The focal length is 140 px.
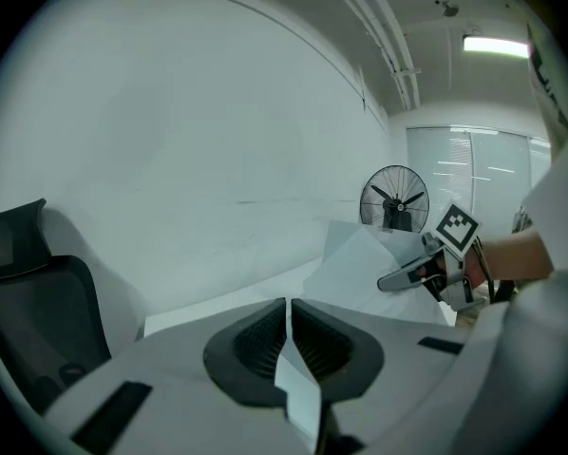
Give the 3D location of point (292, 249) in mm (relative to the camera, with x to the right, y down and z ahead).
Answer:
(40, 110, 715)

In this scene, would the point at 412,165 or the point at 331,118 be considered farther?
the point at 412,165

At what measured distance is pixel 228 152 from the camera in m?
0.449

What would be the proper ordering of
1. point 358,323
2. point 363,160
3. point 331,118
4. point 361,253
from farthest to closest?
point 363,160, point 331,118, point 361,253, point 358,323

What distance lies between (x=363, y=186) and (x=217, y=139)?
126.5 centimetres

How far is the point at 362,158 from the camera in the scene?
1154 millimetres

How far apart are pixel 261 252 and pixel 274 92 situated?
28.41 inches

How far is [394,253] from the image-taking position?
0.291 meters

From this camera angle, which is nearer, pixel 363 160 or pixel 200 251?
pixel 200 251

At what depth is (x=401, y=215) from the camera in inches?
45.57

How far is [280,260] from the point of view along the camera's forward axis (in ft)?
2.217

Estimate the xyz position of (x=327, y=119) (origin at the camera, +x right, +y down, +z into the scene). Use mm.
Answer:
(271, -688, 757)

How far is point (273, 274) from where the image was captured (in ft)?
2.155

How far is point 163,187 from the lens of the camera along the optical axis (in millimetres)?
343

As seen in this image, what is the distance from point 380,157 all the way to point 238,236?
6.461 feet

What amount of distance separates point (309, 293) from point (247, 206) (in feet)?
1.235

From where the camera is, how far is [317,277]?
307mm

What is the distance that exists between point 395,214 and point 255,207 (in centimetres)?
137.4

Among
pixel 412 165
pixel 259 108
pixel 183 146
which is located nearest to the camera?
pixel 183 146

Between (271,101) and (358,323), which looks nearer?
(358,323)

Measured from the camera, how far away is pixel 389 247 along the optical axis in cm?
30.1

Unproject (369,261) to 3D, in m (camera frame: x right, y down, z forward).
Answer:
(0.170, 0.068, 0.254)

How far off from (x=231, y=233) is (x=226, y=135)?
0.350 meters
